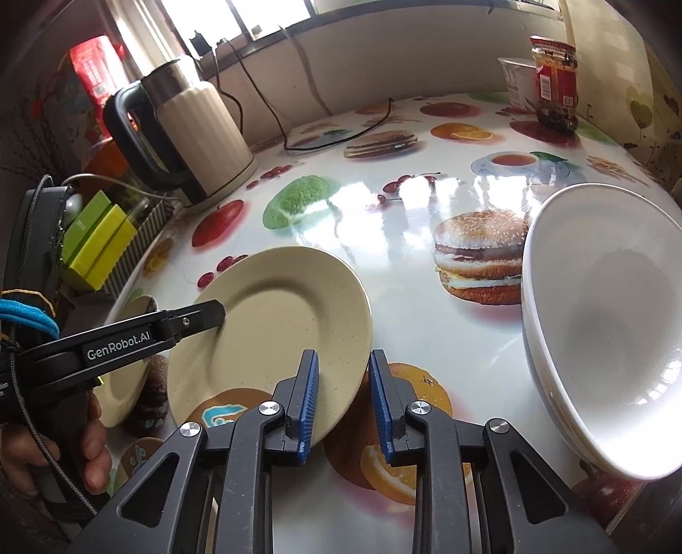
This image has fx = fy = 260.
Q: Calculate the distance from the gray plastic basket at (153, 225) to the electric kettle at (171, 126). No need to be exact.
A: 8 inches.
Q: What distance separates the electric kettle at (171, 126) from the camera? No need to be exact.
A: 9 inches.
